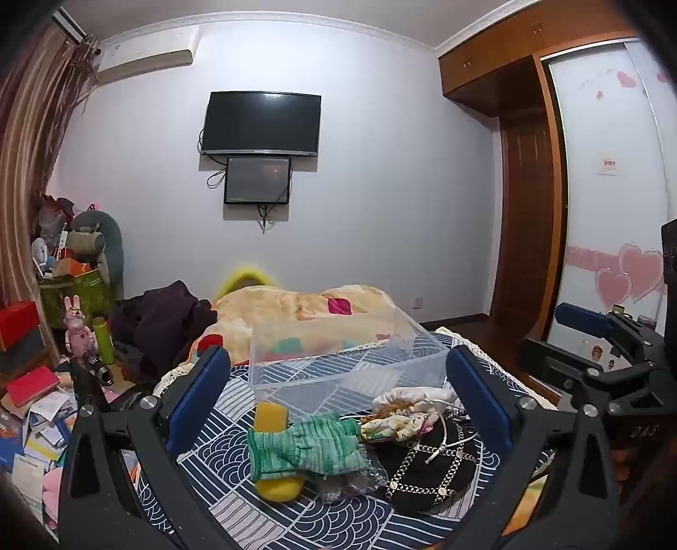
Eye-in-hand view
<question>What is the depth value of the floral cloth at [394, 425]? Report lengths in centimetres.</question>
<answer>20.9 cm.</answer>
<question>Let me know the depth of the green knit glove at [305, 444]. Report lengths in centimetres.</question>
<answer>I'd estimate 20.0 cm.</answer>
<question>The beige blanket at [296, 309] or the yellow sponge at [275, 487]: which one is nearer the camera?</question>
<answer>The yellow sponge.</answer>
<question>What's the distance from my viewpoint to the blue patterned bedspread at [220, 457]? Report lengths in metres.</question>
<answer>I'd say 0.223 m.</answer>
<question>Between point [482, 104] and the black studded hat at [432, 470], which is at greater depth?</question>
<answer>Farther: point [482, 104]</answer>
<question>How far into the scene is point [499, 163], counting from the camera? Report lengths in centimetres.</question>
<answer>Somewhere near 202.5 cm.</answer>
